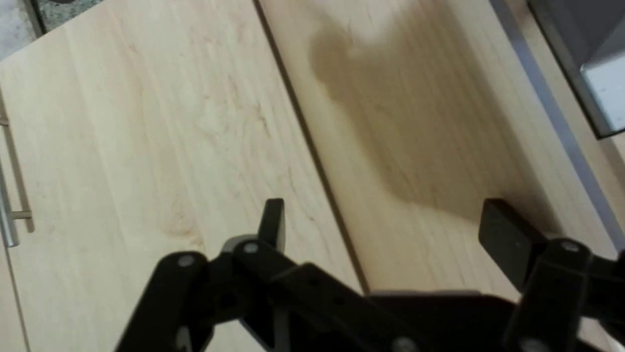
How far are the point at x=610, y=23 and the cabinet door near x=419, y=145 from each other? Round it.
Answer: About 18 cm
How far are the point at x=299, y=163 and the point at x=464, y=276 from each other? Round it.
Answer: About 19 cm
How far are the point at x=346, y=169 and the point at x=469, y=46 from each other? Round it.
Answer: About 17 cm
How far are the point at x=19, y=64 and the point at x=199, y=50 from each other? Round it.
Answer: About 25 cm
